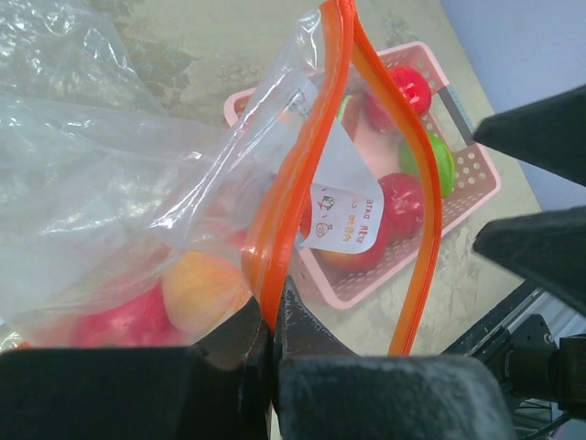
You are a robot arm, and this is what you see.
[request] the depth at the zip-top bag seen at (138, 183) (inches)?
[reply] Looks like 13.2 in.
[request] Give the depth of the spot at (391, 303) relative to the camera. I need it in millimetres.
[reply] The spot at (391, 303) sits about 426 mm away.
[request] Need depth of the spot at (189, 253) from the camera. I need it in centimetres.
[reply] 32.7 cm, roughly.
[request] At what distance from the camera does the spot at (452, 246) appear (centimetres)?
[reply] 49.2 cm or so.
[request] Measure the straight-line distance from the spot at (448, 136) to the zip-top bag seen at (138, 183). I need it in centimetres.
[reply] The distance is about 37.3 cm.
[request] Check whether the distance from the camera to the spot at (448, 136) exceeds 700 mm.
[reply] no
